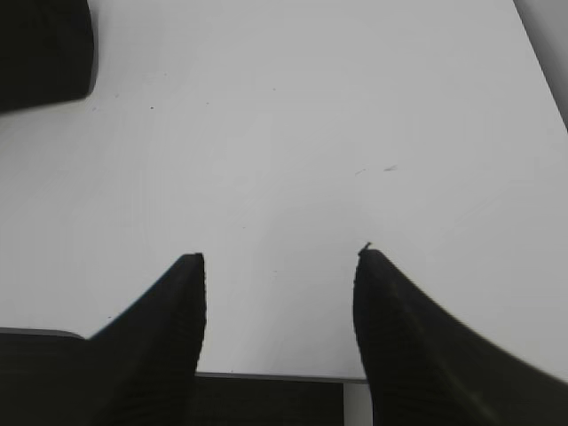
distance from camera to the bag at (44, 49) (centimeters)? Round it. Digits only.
39
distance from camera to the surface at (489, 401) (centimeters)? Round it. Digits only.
6
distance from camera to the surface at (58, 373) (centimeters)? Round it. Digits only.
7
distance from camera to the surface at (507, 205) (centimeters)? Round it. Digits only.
35
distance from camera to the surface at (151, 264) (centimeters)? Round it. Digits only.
33
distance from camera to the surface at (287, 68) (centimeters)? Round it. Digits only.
44
